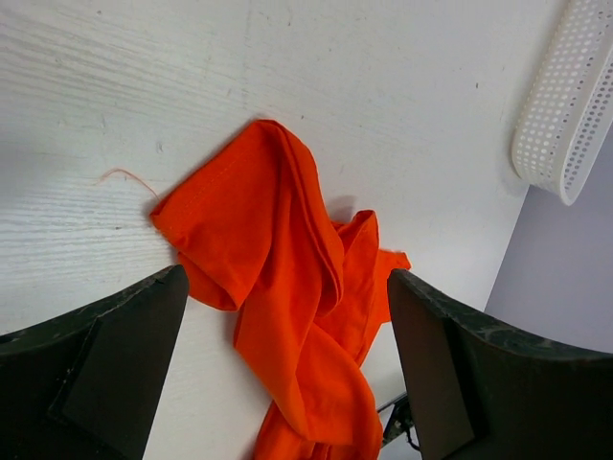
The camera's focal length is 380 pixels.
Operator: is point (64, 328) nearer to camera compared to point (187, 436)
Robot: yes
Operator: is point (116, 216) nearer to camera compared to point (301, 218)
Robot: yes
Operator: is point (60, 198) nearer to camera compared to point (329, 185)
Robot: yes
Operator: Looking at this photo, what's the depth of point (169, 122)?
Robot: approx. 21.5 centimeters
Operator: Checking: how far is point (64, 328) from point (187, 436)?
Robot: approx. 27.1 centimeters
